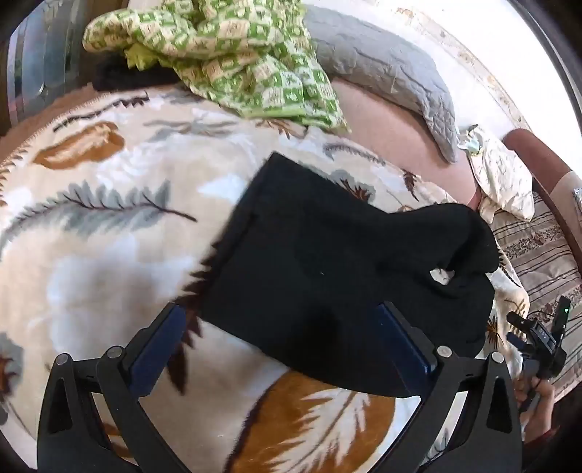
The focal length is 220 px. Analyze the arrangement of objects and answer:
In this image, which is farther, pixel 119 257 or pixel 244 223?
pixel 244 223

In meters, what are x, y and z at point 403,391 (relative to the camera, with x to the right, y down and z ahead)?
(0.108, 0.134, 0.138)

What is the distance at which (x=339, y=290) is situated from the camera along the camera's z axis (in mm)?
184

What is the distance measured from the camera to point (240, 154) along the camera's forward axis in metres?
0.23

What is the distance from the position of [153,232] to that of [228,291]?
0.08 metres

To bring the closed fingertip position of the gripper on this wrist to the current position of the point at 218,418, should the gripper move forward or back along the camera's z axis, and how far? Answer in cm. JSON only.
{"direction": "back", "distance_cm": 3.1}

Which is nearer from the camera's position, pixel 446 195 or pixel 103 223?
pixel 103 223

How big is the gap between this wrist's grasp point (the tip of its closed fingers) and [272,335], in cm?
3.6

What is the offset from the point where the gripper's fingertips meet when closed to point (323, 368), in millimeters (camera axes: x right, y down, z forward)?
(32, 60, 10)

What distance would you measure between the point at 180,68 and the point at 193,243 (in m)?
0.45

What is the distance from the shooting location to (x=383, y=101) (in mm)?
480

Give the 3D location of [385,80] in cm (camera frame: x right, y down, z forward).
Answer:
(26.4, -39.4, 41.2)

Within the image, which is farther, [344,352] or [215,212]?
[215,212]

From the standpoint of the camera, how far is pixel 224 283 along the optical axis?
154 millimetres

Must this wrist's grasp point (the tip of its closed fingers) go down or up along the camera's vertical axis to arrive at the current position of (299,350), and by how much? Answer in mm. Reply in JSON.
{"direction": "down", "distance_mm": 45}

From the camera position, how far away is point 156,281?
13.8cm

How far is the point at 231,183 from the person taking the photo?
0.665 feet

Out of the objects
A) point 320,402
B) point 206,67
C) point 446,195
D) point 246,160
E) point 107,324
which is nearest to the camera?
point 107,324

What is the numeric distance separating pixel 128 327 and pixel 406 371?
156mm

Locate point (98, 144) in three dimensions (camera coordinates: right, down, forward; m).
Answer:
(-0.235, -0.121, 0.200)

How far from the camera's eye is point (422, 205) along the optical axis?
426 millimetres

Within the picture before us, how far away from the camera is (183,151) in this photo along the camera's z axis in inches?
7.78

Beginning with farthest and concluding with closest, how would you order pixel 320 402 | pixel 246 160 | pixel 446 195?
pixel 446 195 > pixel 246 160 > pixel 320 402

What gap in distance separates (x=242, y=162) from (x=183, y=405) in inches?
8.90

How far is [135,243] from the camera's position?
0.15m

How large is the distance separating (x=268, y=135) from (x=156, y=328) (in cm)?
33.8

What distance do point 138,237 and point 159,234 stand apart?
0.02 meters
